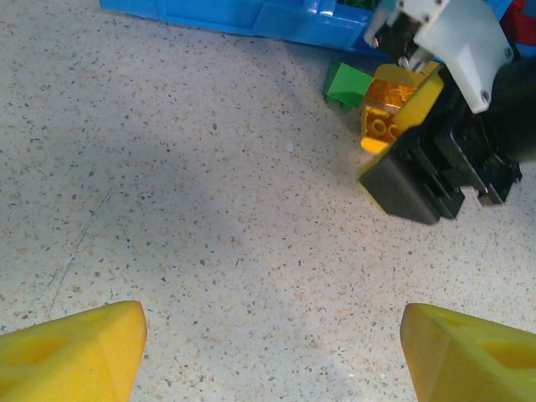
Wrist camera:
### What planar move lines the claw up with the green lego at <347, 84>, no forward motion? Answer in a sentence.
6.2 cm to the right and 3.5 cm up should do it.

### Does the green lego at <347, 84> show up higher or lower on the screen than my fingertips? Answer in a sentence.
The green lego at <347, 84> is higher in the image.

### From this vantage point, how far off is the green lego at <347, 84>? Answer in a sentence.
The camera is 27.7 cm from the green lego at <347, 84>.

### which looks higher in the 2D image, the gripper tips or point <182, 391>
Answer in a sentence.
The gripper tips are higher in the 2D image.

